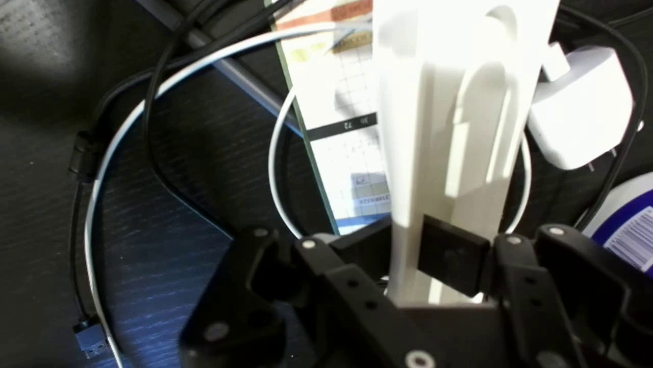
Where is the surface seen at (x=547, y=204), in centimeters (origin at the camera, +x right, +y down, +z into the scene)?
(13.2, 1.1, 22.5)

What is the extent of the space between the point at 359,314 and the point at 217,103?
141 mm

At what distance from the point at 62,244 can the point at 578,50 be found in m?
0.298

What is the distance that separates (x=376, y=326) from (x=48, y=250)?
0.225m

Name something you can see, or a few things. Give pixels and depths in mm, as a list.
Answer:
- white power adapter (582, 107): 174 mm

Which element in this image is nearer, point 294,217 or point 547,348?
point 547,348

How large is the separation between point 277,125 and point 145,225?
0.101m

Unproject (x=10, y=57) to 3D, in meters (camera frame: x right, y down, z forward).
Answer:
(-0.149, -0.060, 0.176)

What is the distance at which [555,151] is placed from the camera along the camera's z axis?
187mm

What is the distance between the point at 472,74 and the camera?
0.140 m

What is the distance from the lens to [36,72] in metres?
0.180

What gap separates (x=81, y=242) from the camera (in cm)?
22.1

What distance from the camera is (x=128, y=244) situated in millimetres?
224

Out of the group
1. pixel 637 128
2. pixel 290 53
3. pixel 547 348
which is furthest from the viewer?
pixel 637 128

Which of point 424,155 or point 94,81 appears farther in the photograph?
point 94,81

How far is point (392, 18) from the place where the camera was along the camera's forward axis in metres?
0.135

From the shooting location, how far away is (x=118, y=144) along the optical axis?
197mm

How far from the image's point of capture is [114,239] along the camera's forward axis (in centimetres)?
22.2
